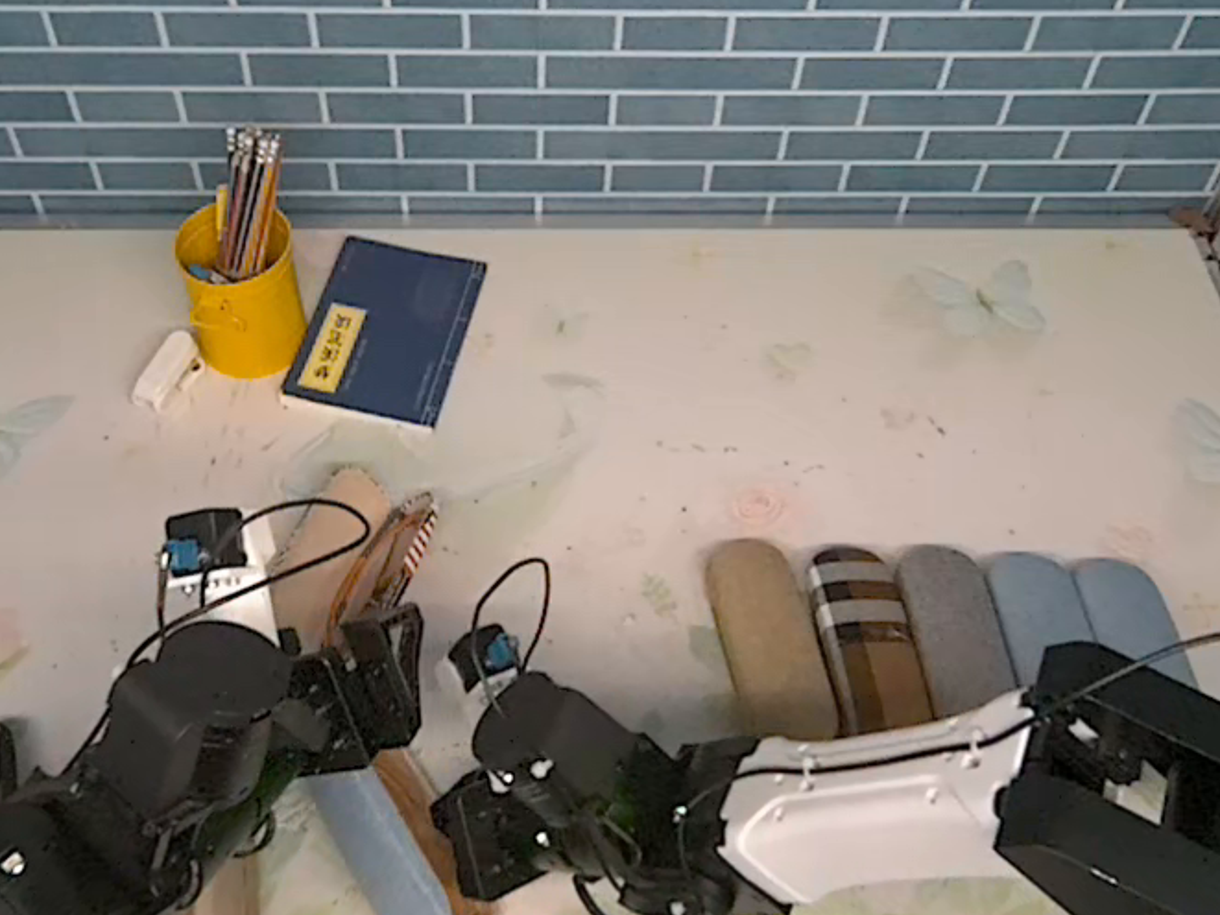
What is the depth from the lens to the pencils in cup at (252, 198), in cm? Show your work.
Real span ≈ 11.9 cm
Opposite edges: (248, 274), (255, 123)
Apparent span = √((255 - 248)² + (274 - 123)²) = 151 px
Focal length ≈ 1360 px
Distance from the camera = focal length × real span / apparent span = 1360 × 11.9 / 151 = 107.2 cm
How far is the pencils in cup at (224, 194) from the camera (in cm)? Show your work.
Real span ≈ 10.9 cm
Opposite edges: (220, 264), (227, 124)
Apparent span = √((227 - 220)² + (264 - 124)²) = 140 px
Distance from the camera = focal length × real span / apparent span = 1360 × 10.9 / 140 = 105.9 cm
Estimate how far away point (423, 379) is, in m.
1.110
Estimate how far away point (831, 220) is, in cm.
127.6
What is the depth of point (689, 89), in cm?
115.4
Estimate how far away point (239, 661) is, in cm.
58.2
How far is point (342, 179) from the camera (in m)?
1.239
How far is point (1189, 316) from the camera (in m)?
1.173
